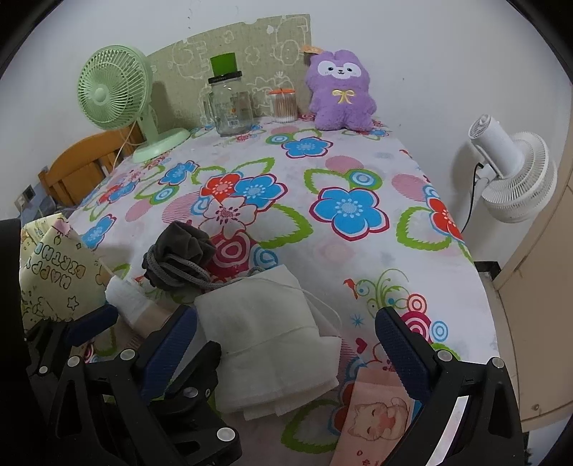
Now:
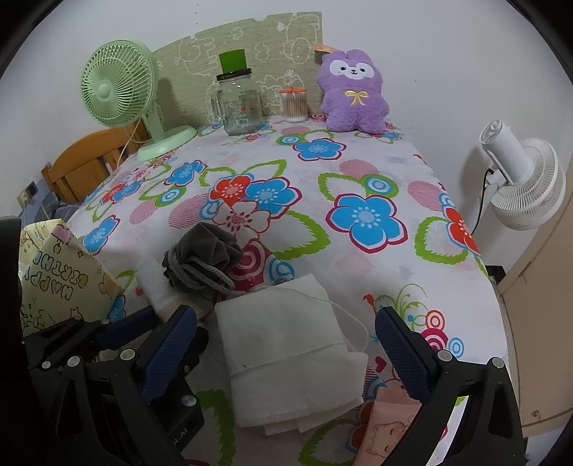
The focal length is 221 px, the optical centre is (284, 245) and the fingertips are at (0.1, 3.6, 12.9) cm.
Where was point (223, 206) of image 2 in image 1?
[213, 202]
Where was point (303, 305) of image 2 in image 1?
[275, 293]
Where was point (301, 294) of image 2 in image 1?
[272, 282]
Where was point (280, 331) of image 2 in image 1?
[254, 318]
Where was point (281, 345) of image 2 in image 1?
[255, 332]
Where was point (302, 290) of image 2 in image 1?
[274, 279]
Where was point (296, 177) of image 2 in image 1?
[283, 173]
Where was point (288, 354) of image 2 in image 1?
[261, 340]
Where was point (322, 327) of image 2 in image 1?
[294, 312]
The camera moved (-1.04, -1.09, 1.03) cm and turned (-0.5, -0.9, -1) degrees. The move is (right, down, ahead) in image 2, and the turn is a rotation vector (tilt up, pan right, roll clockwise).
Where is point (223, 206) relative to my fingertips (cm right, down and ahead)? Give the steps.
In image 1: (213, 202)
Lens distortion: small
With the camera's turn undone = (213, 202) rotated by (0.5, 0.9, 1) degrees = (217, 199)
Parallax in y = 199 − 206 = -7 px, too small to triangulate
Depth by eye ≈ 24.3 cm
Right of the camera ≈ -7.0 cm
Down from the camera ≈ -4.5 cm
Offset = (right, down, depth) − fingertips = (-7.0, -4.5, 24.3) − (0.1, 3.6, 12.9) = (-7.1, -8.1, 11.4) cm
Would the fingertips close on that exact spot? no
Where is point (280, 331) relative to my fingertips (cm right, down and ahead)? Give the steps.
In image 1: (254, 318)
Lens distortion: too large to triangulate
Depth by eye ≈ 11.7 cm
Right of the camera ≈ -0.2 cm
Down from the camera ≈ 4.8 cm
Offset = (right, down, depth) − fingertips = (-0.2, 4.8, 11.7) − (0.1, 3.6, 12.9) = (-0.3, 1.2, -1.2) cm
Would the fingertips close on that exact spot? yes
